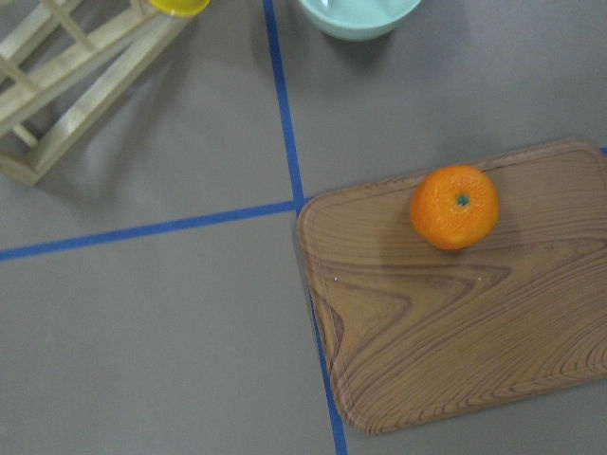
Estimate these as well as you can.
**Question:** How far is pixel (475, 315) from me, looking through this camera?
A) 29.4 inches
B) 15.8 inches
**Answer:** B)

**Question:** If you measured straight from pixel (475, 315) to pixel (331, 130) with a ruler, what would you get?
A) 4.4 inches
B) 8.7 inches
**Answer:** B)

**Question:** What is the distance between the camera and pixel (522, 378)?
A) 6.1 inches
B) 15.4 inches
C) 9.7 inches
D) 3.9 inches
**Answer:** B)

**Question:** Camera-to-pixel (249, 319) range?
A) 9.9 inches
B) 16.2 inches
**Answer:** B)

**Question:** What's the camera depth reading for pixel (331, 130)?
A) 17.3 inches
B) 8.8 inches
C) 4.5 inches
**Answer:** A)

**Question:** Pixel (432, 413) nearer to the lens than pixel (242, 15)?
A) Yes
B) No
**Answer:** A)

**Question:** Tell me how far into the scene pixel (320, 95) sits, measured from the camera.
A) 17.5 inches
B) 56.2 inches
C) 9.7 inches
D) 31.3 inches
**Answer:** A)

